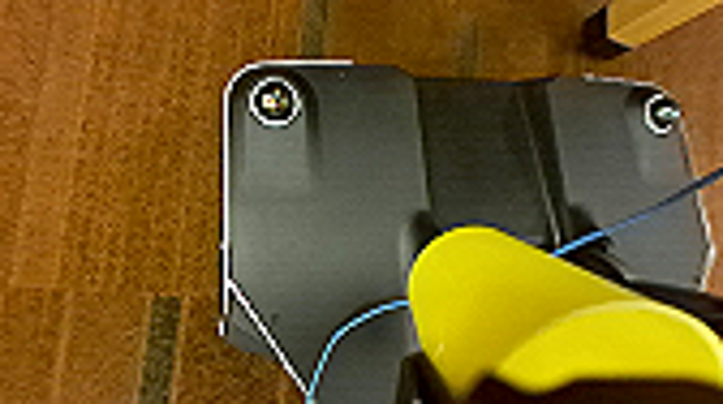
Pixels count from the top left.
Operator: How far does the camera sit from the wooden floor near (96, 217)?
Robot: 64.3 centimeters
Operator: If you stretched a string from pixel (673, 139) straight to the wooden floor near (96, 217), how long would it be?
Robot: 90.2 centimeters
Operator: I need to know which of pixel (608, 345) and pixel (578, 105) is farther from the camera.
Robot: pixel (578, 105)
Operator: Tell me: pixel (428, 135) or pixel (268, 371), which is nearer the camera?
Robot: pixel (428, 135)
